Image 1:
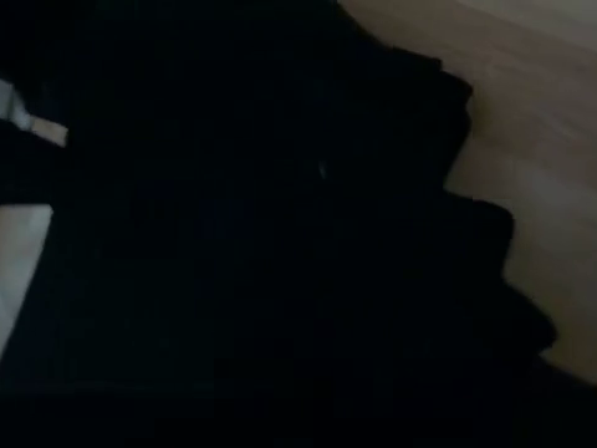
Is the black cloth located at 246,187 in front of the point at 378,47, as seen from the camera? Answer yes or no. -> no
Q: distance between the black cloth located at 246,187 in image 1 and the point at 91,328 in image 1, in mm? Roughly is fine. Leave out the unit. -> 91
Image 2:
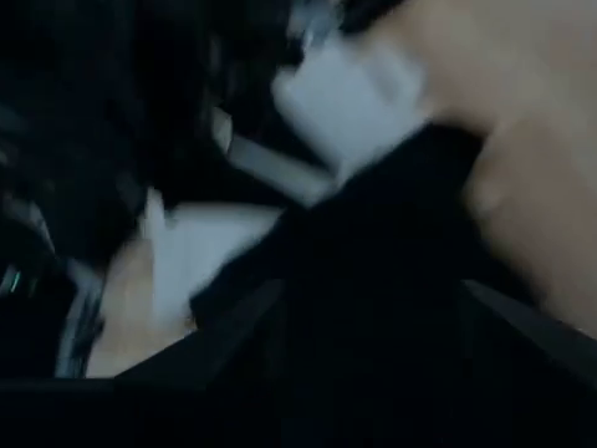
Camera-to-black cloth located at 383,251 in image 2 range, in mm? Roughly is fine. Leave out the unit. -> 281
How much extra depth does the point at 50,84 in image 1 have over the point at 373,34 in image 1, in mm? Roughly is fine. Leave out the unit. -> 64
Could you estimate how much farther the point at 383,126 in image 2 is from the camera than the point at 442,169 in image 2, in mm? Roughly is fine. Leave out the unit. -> 61
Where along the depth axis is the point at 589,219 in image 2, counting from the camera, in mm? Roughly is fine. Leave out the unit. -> 206
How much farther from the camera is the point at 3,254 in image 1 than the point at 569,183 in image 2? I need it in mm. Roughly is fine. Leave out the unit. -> 55
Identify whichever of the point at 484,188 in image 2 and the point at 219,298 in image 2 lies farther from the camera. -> point at 219,298 in image 2
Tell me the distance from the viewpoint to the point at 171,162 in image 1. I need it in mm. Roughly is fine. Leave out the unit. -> 150
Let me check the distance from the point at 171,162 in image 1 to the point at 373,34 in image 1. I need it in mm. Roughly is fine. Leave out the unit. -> 83
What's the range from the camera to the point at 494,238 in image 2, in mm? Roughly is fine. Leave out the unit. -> 237
